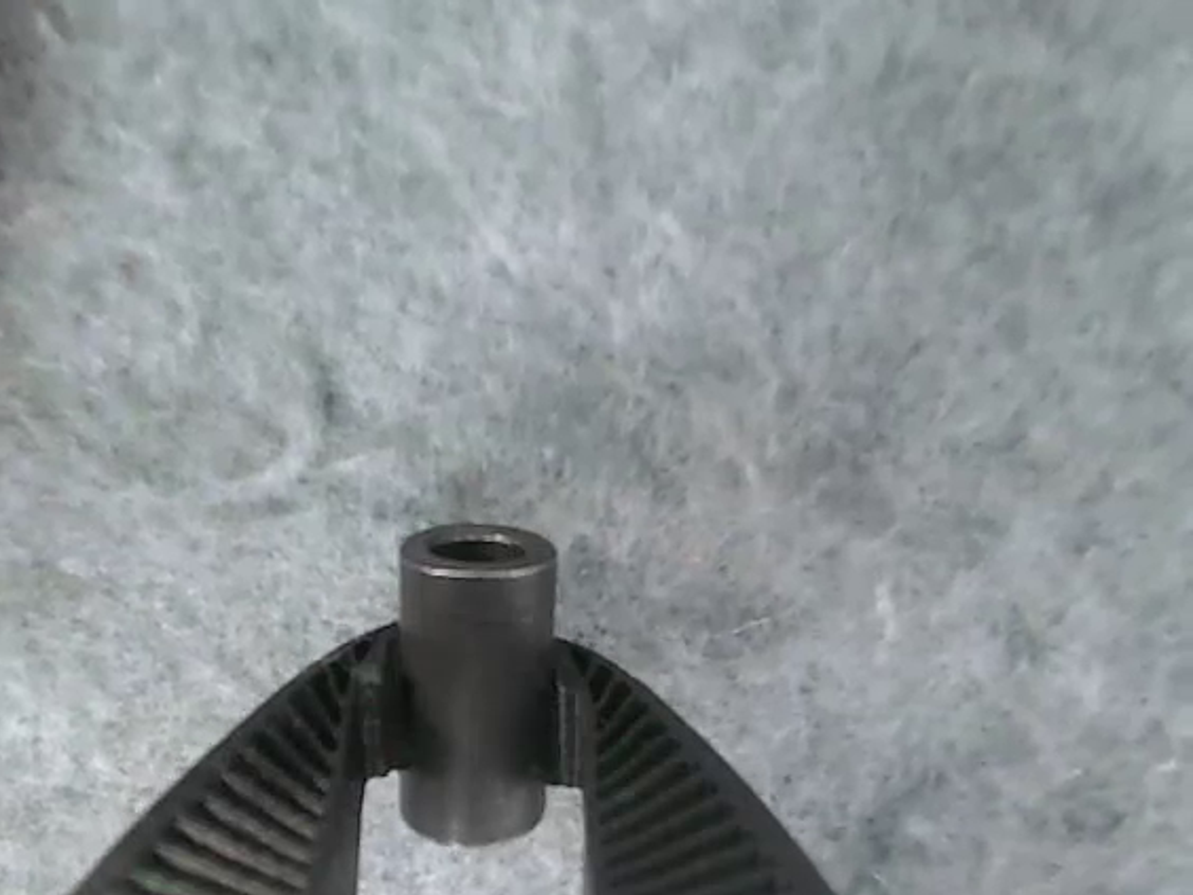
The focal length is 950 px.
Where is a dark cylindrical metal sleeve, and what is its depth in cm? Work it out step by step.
Position in the image: (476, 601)
Edges: (482, 525), (482, 845)
Apparent size = 845 - 525 = 320 px
Physical size ≈ 3.9 cm
Distance = focal length × physical size / apparent size = 950 × 3.9 / 320 = 11.6 cm
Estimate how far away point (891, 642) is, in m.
0.13
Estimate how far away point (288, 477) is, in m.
0.13
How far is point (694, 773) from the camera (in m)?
0.10
